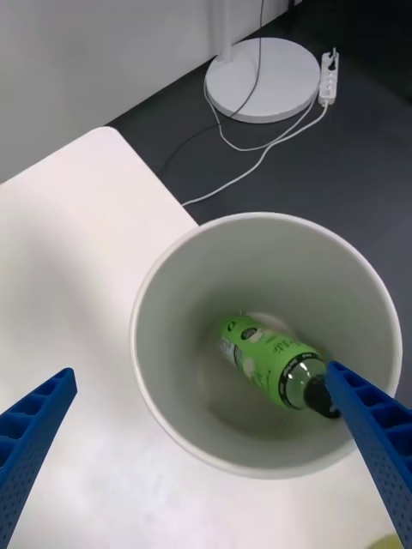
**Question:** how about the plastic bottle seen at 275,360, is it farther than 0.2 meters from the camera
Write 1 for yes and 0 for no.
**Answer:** 1

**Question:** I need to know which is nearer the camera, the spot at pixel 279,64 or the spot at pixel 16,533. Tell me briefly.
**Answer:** The spot at pixel 16,533 is closest.

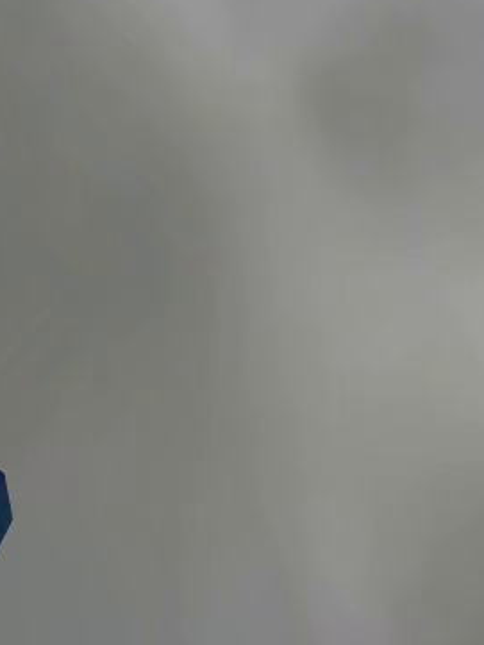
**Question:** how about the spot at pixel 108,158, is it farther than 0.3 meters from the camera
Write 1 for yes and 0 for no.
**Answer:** 1

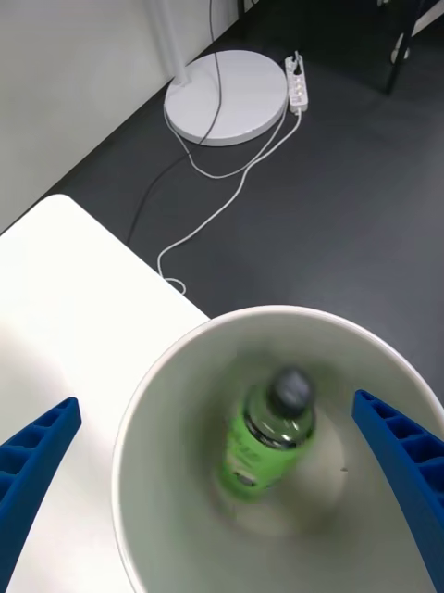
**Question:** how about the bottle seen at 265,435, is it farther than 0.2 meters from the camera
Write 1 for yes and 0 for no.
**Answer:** 1

